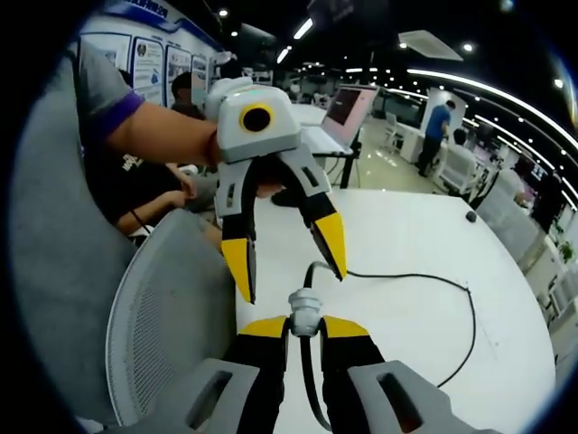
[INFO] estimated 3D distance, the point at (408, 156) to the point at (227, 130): 4.451 m
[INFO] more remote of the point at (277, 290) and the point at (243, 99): the point at (277, 290)
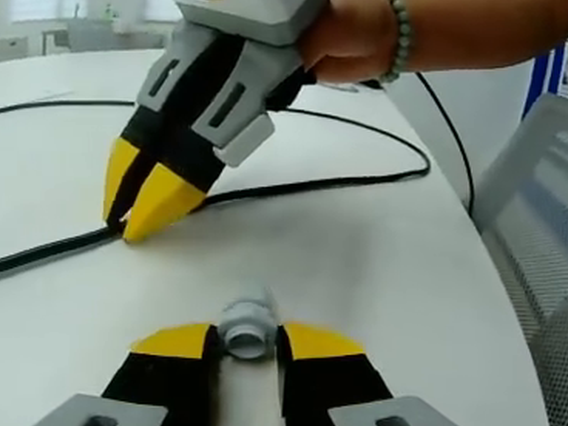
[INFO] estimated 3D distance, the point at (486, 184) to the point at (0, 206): 0.454 m
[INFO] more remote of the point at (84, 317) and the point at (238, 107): the point at (238, 107)
